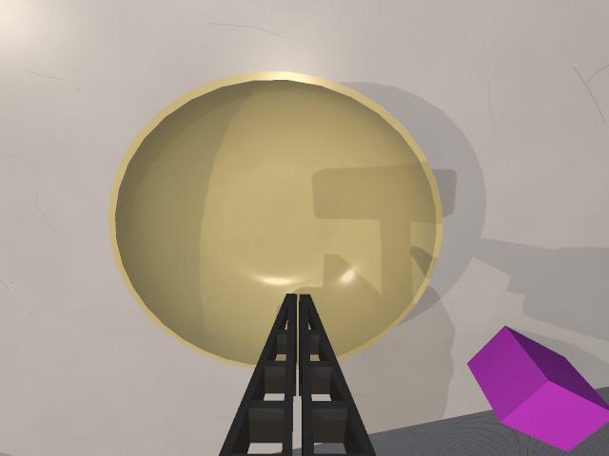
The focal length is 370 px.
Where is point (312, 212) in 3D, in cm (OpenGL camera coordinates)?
(0.5, 0.9, -21.1)

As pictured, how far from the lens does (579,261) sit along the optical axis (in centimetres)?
23.6

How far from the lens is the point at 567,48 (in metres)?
0.183

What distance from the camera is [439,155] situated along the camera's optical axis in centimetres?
20.4

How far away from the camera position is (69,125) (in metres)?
0.191

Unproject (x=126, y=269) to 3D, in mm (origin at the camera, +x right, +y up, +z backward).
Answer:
(-87, -20, -179)

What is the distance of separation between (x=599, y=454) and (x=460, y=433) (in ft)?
2.440

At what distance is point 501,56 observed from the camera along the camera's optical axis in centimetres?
18.3

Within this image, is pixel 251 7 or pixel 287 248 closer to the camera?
pixel 251 7

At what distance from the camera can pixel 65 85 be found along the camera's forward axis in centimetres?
18.2

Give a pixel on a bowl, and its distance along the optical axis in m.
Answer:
[274, 215], 0.211 m

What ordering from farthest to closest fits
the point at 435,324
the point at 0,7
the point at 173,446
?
1. the point at 173,446
2. the point at 435,324
3. the point at 0,7

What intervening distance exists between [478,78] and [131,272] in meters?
0.200

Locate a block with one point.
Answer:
(538, 390)

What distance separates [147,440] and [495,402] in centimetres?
26.1

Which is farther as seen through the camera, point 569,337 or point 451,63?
point 569,337

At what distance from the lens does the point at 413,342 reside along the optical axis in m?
0.260

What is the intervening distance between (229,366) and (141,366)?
0.062 meters

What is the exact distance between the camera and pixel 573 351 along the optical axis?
10.58 inches
